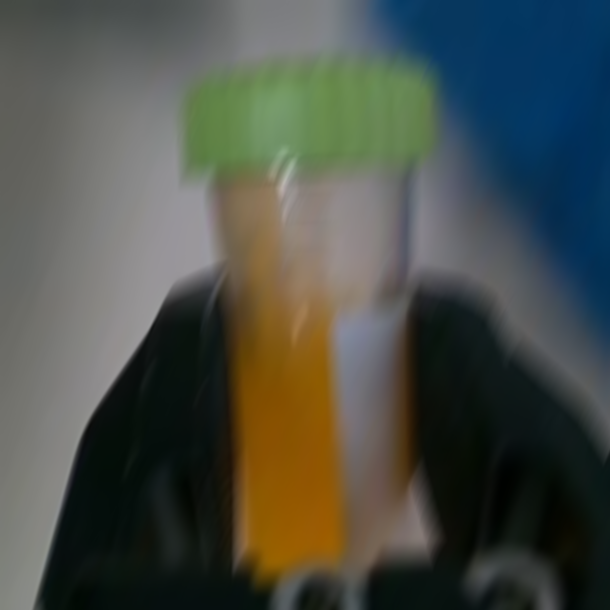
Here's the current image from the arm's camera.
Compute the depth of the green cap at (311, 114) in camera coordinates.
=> 3 inches
